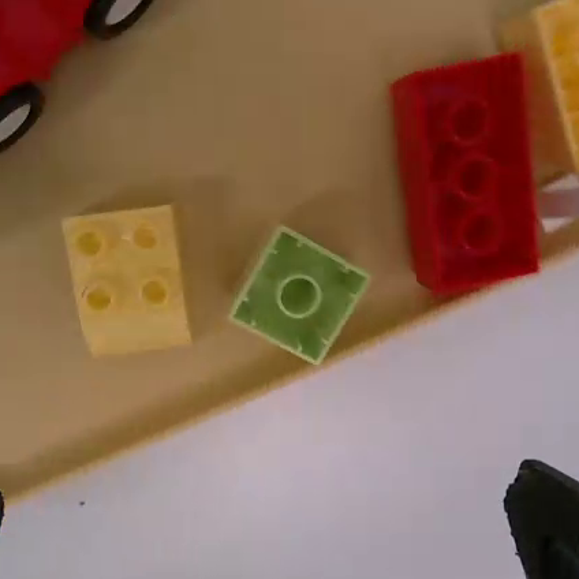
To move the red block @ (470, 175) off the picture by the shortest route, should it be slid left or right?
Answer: right
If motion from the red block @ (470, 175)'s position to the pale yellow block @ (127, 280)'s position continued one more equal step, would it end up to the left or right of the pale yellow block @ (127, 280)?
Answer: left
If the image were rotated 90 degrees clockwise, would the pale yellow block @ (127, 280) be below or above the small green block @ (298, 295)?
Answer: above
